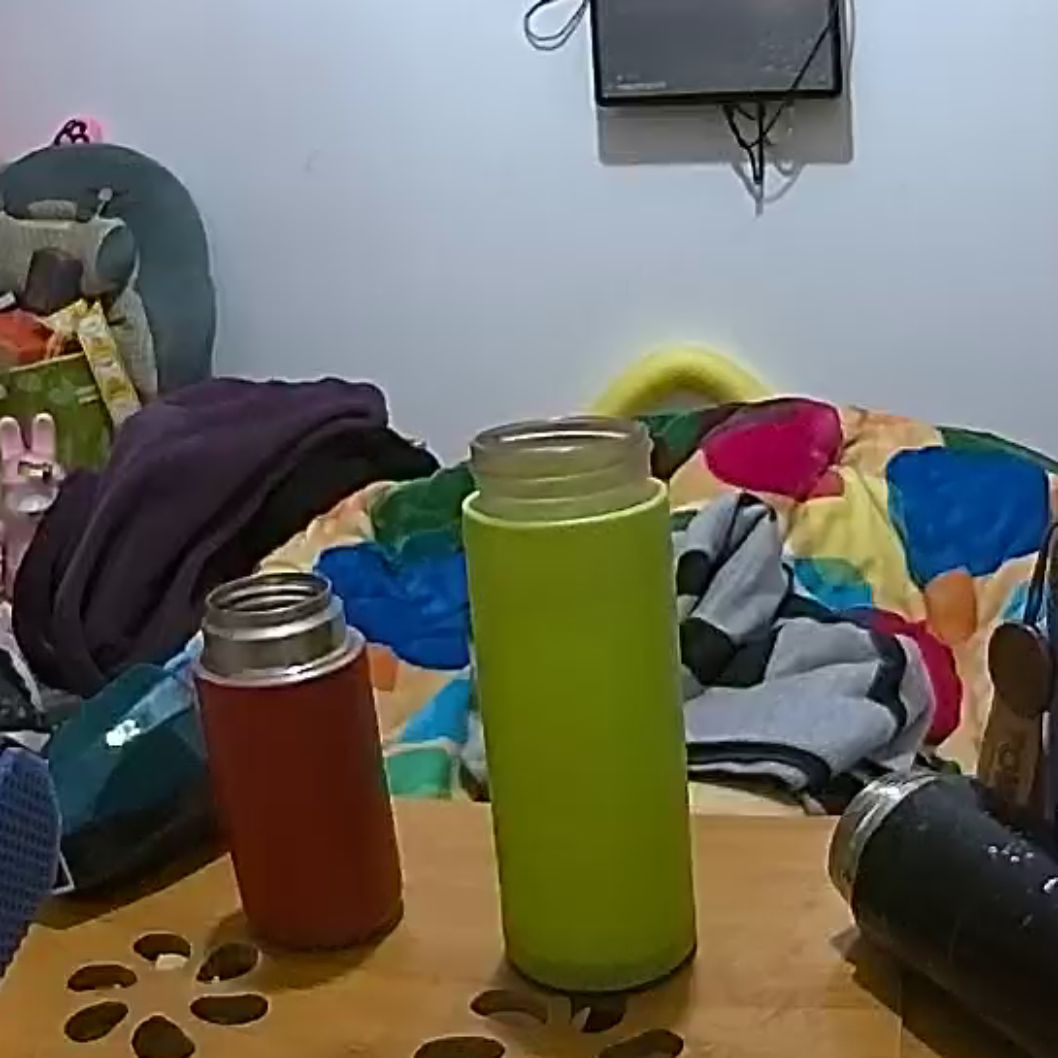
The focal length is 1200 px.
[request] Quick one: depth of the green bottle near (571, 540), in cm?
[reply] 33.2 cm
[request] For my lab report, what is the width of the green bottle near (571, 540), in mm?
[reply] 60 mm
